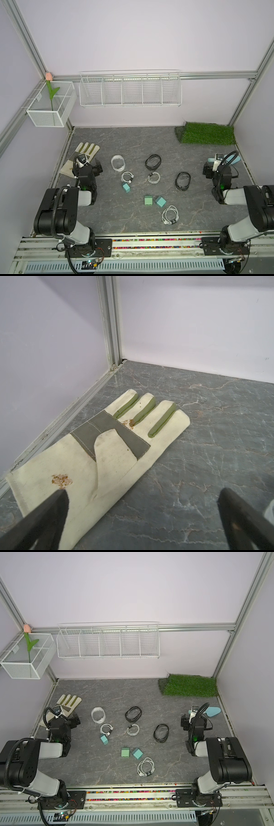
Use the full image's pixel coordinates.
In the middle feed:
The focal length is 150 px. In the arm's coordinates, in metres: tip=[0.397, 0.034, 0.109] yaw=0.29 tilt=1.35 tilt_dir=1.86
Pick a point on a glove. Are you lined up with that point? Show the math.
Glove: at (108, 454)
Where the gripper would land if lowered straight down: (139, 543)
Offset right in the picture: about -0.045 m
Offset up in the picture: about 0.094 m
Picture right, in the arm's axes = (cos(yaw), sin(yaw)) = (cos(0.29), sin(0.29)) = (0.958, 0.286)
Picture up, in the arm's axes = (-sin(yaw), cos(yaw)) = (-0.286, 0.958)
Move = offset right * picture right + offset up * picture up = -0.045 * (0.958, 0.286) + 0.094 * (-0.286, 0.958) = (-0.070, 0.077) m
Goal = tip + move = (0.397, 0.034) + (-0.070, 0.077) = (0.327, 0.111) m
Length of the move = sqrt((-0.070)^2 + 0.077^2) = 0.104 m
Lined up (within 0.02 m)? 0.104 >= 0.02, so no
